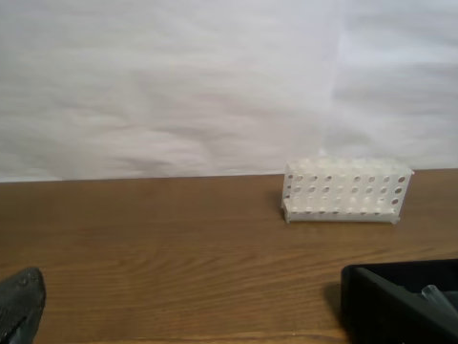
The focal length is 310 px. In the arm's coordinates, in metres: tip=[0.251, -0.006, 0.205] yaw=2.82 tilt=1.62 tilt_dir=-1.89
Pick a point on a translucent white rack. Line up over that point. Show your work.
Translucent white rack: at (338, 189)
Spot straight below the gripper: below the picture
Error right in the picture ~ 0.200 m
Error up in the picture ~ 0.369 m
Picture right, in the arm's axes = (cos(yaw), sin(yaw)) = (cos(2.82), sin(2.82)) = (-0.949, 0.316)
Picture up, in the arm's axes = (-sin(yaw), cos(yaw)) = (-0.316, -0.949)
Move = error right * picture right + error up * picture up = 0.200 * (-0.949, 0.316) + 0.369 * (-0.316, -0.949) = (-0.306, -0.287) m
Target = tip + move = (0.251, -0.006) + (-0.306, -0.287) = (-0.055, -0.293) m
Distance to move = sqrt((-0.306)**2 + (-0.287)**2) = 0.420 m
Lined up already (within 0.02 m)? 0.420 >= 0.02, so no
